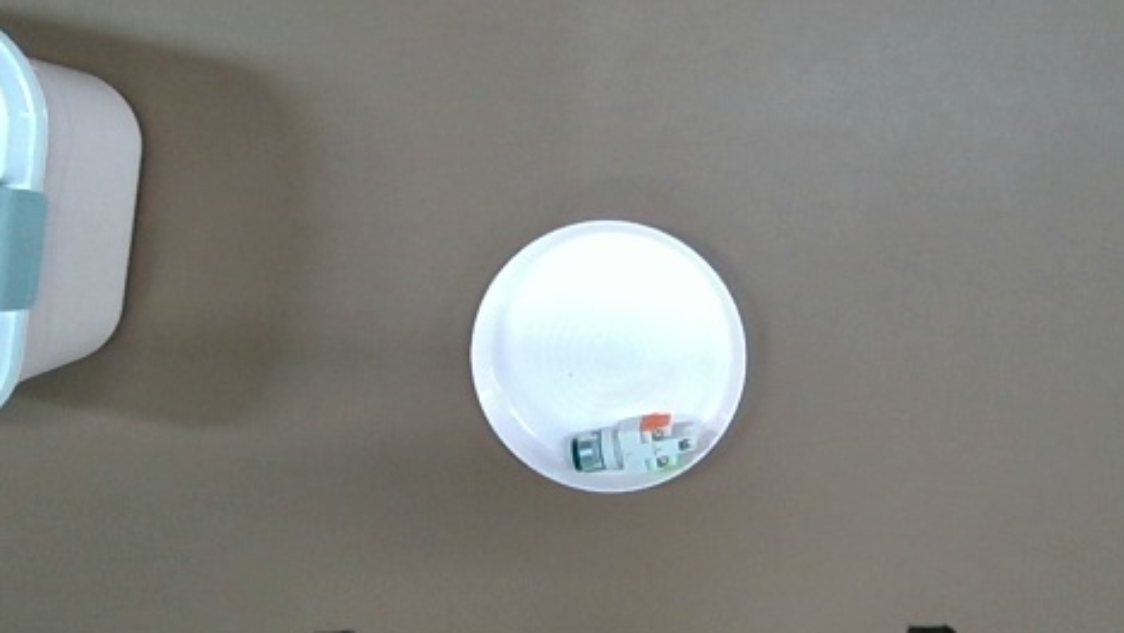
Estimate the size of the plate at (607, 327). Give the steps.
Actual size: about 18.3 cm
Edge pixels: (473, 356), (744, 356)
Size in pixels = 744 - 473 = 271 px
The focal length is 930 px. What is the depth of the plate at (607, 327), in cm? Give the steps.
Distance from the camera = focal length * actual size / size in pixels = 930 * 18.3 / 271 = 62.8 cm
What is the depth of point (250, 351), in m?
0.64
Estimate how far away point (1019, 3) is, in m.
0.61
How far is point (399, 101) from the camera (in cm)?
62.2
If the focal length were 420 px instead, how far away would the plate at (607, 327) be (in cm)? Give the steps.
Distance from the camera = focal length * actual size / size in pixels = 420 * 18.3 / 271 = 28.4 cm
